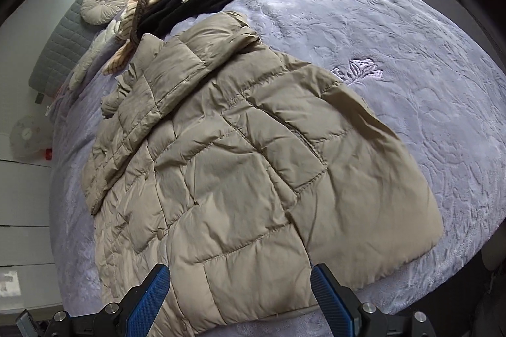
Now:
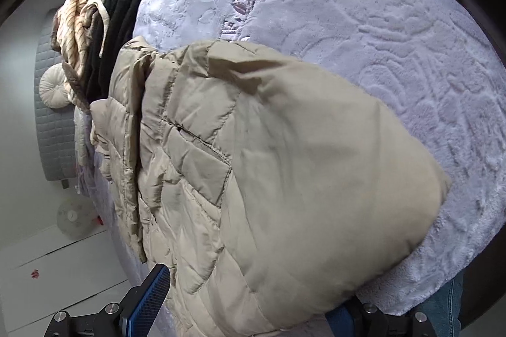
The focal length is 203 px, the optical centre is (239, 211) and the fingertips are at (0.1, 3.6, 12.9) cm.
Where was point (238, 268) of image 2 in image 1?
[302, 245]
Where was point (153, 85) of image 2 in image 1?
[253, 64]
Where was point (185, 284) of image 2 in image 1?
[186, 251]
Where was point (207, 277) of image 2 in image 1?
[235, 249]
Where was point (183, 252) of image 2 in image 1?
[209, 217]
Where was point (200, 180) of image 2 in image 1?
[288, 163]
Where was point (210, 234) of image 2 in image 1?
[275, 210]
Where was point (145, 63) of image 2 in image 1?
[253, 41]
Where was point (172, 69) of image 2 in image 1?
[279, 65]
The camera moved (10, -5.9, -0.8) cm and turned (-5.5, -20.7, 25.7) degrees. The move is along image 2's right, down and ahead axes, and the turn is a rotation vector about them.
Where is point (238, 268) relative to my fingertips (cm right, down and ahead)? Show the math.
Match in image 1: (302, 245)
Lens distortion: small
Corrected for the turn = (302, 245) rotated by (5.5, 20.7, -25.7) degrees = (401, 175)
Disparity in x = 401 − 238 = 163 px
Pixels from centre = 401 − 239 = 162 px
Depth = (focal length × move right − pixels from centre × move ahead) ÷ disparity = (203 × 10 − 162 × (-0.8)) ÷ 163 = (2030 − (-129.6)) ÷ 163 = 2159.6 ÷ 163 = 13.2 cm
Right of the camera = (x − centre x) × depth ÷ focal length = (238 − 239) × 13.2 ÷ 203 = -0.1 cm
Down from the camera = (y − centre y) × depth ÷ focal length = (268 − 211) × 13.2 ÷ 203 = 3.7 cm
Offset = (right, down, depth) − fingertips = (-0.1, 3.7, 13.2) − (0.1, 3.6, 12.9) = (-0.2, 0.1, 0.3) cm
Would closing now pinch that exact spot? yes
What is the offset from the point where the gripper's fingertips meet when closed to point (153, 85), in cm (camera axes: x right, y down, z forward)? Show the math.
Match in image 1: (253, 64)
Lens distortion: too large to triangulate
Estimated depth ≈ 19.3 cm
Right of the camera ≈ -10.3 cm
Down from the camera ≈ -15.1 cm
Offset = (right, down, depth) − fingertips = (-10.3, -15.1, 19.3) − (0.1, 3.6, 12.9) = (-10.4, -18.7, 6.4) cm
Would closing now pinch that exact spot? no
